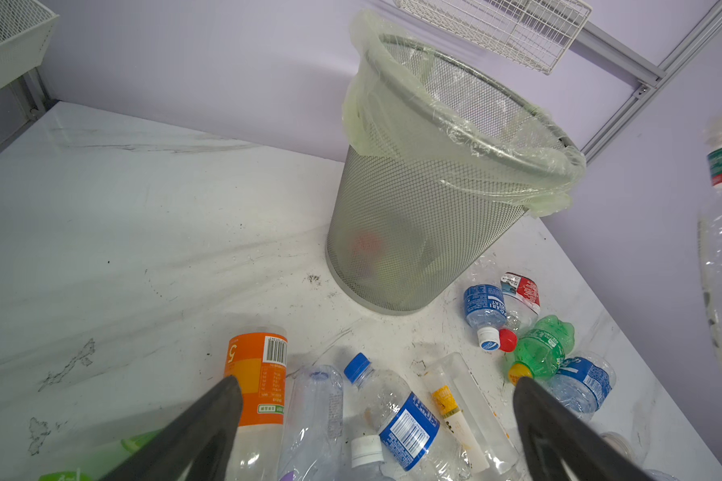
What is the fingertip distance to the green bottle located at [540, 348] in inches? Leave out the unit.
Answer: 16.7
Along the approach vector, what's the offset from the TCP to the orange-label bottle located at [258, 377] in inches? Leave out the unit.
Answer: 4.3
how far left-right is the orange-label bottle located at [258, 377] relative to the hand
Answer in inches. Leave out the unit. Use signs: + is right.
Answer: -4.5
